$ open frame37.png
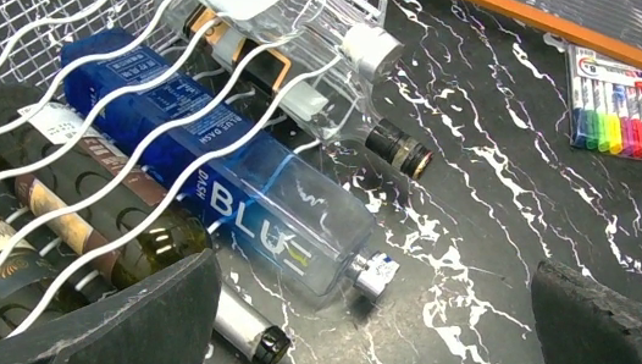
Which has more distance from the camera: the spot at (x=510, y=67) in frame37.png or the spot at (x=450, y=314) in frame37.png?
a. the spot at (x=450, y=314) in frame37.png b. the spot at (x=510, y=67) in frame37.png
b

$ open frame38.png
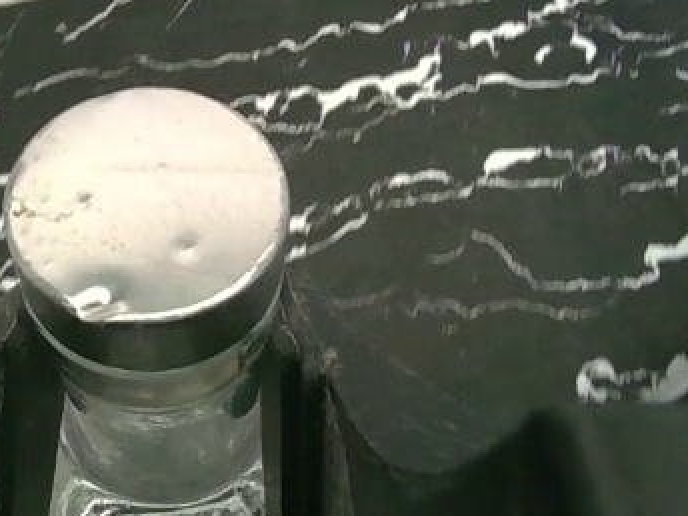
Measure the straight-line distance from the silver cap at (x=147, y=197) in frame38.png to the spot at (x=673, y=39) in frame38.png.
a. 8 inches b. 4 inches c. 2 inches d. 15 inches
d

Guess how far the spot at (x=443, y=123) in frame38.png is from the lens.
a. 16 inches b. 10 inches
a

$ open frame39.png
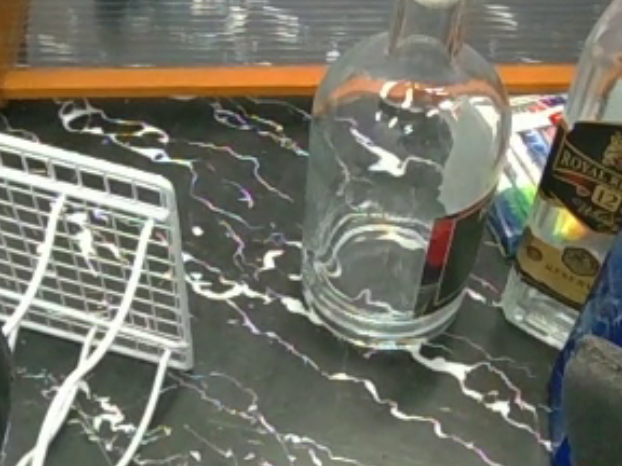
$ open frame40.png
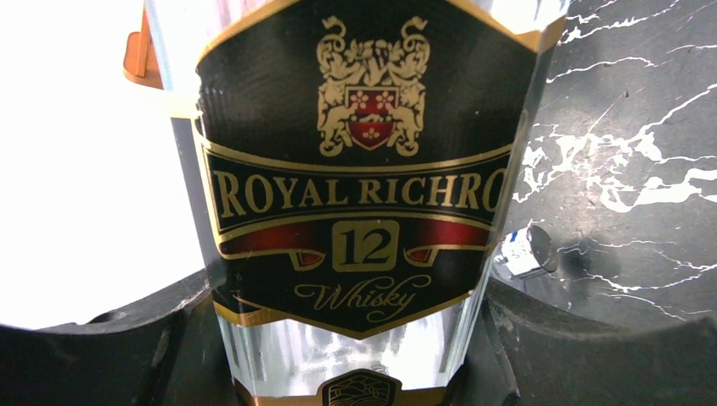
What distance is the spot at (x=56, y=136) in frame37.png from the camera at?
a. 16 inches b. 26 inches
a

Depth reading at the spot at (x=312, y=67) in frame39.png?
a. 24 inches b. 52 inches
a

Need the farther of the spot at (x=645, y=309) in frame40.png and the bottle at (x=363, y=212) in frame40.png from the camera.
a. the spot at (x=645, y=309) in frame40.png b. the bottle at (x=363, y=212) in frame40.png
a

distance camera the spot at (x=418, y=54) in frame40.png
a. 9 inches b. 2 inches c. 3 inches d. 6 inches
b

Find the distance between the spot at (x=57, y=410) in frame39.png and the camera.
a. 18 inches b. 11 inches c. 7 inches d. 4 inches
a

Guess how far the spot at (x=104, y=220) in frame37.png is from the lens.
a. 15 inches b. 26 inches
a

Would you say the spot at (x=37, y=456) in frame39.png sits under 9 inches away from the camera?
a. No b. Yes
a

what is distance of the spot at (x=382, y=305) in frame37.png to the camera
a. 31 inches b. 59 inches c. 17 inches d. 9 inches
c

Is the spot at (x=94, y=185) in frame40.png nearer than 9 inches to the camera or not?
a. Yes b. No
b

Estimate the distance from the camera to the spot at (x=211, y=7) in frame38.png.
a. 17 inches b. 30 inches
a

